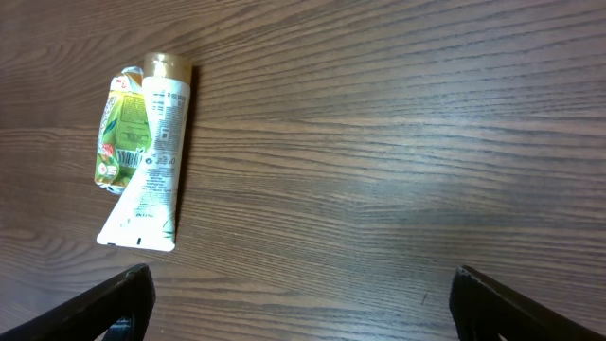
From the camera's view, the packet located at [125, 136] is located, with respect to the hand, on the left.
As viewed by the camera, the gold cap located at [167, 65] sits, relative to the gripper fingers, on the left.
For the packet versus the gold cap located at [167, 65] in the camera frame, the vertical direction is down.
